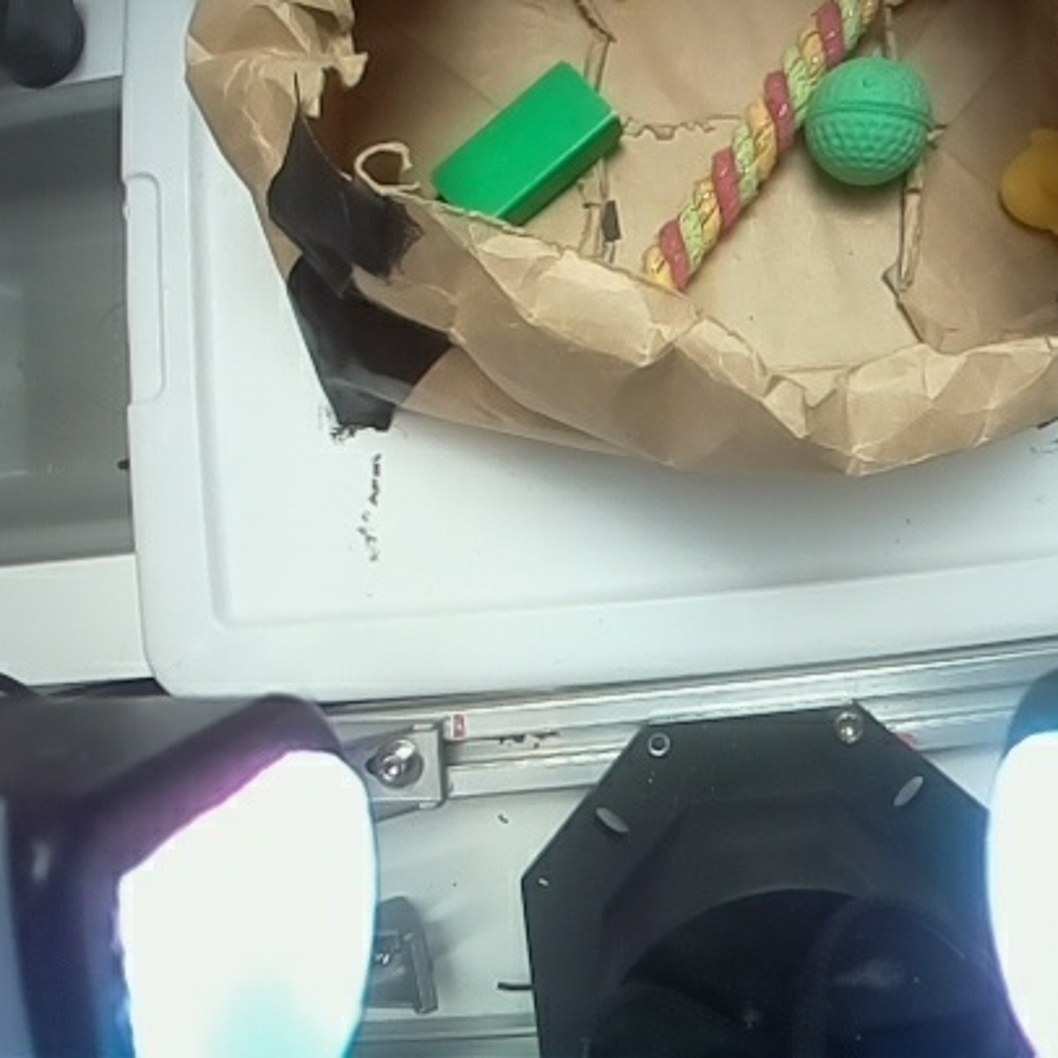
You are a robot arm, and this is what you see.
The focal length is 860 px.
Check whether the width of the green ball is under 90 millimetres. Yep
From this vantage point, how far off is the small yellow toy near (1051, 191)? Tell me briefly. It's 281 millimetres away.
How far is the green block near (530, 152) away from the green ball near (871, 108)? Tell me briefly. Close to 113 millimetres.
